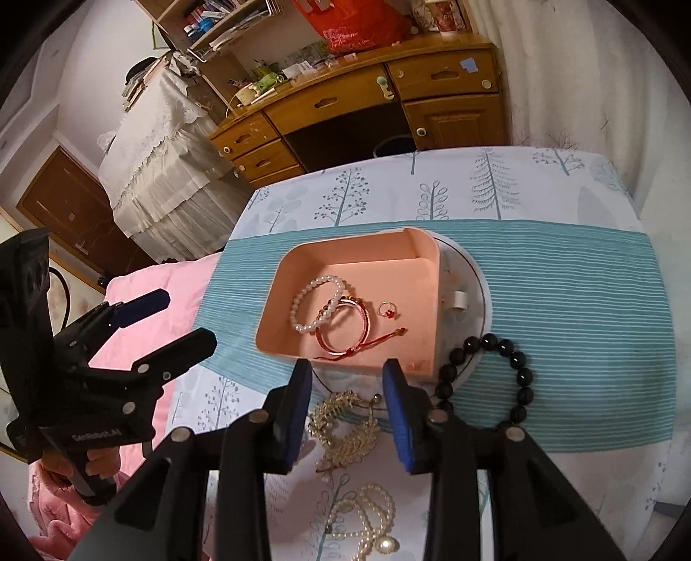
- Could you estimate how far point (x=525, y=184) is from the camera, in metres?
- 0.251 m
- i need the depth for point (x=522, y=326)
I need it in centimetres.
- 19.6 cm
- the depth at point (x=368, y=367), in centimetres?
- 20.3 cm
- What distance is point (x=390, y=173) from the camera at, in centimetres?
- 35.5 cm
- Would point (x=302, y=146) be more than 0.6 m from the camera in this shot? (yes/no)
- yes
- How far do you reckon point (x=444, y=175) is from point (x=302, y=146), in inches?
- 36.3 in
